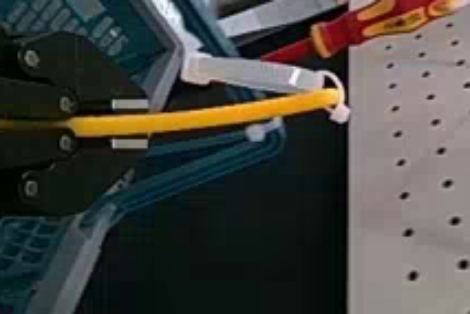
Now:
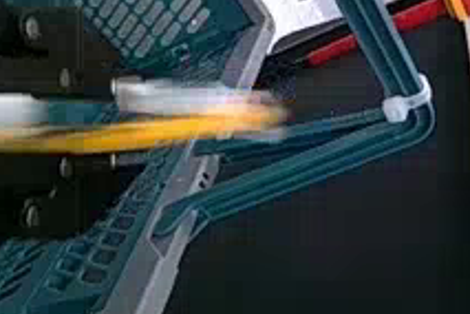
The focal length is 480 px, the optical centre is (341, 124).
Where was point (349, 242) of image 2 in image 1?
[245, 228]
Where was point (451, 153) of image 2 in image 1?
[328, 156]
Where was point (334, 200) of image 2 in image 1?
[236, 195]
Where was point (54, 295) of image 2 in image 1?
out of view
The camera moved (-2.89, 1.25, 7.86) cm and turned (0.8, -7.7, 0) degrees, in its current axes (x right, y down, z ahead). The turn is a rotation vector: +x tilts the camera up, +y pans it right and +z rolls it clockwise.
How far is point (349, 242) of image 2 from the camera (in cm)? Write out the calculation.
Match in image 1: (245, 228)
Lens distortion: small
Corrected for the turn = (245, 228) rotated by (-0.8, 7.7, 0) degrees = (311, 233)
Shift in x = 311 - 349 = -38 px
Pixels from centre = 311 - 341 = -30 px
Depth = (focal length · move right - pixels from centre · move ahead) / shift = (480 · (-2.89) - (-30) · 7.86) / (-38) = (-1387.2 - (-235.8)) / (-38) = -1151.4 / (-38) = 30.3 cm
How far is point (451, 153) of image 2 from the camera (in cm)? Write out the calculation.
Match in image 1: (328, 156)
Lens distortion: small
Corrected for the turn = (328, 156) rotated by (-0.8, 7.7, 0) degrees = (393, 163)
Shift in x = 393 - 451 = -58 px
Pixels from centre = 393 - 341 = 52 px
Depth = (focal length · move right - pixels from centre · move ahead) / shift = (480 · (-2.89) - 52 · 7.86) / (-58) = (-1387.2 - 408.72) / (-58) = -1795.92 / (-58) = 31.0 cm
